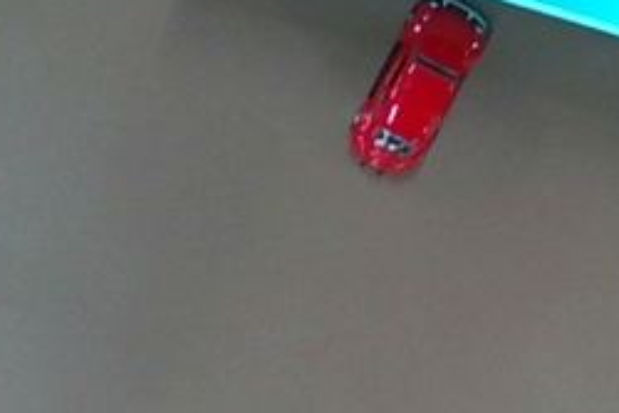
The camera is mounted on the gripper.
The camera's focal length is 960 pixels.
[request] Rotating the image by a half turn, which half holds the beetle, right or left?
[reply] Left
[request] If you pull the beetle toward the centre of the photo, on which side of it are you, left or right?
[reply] Left
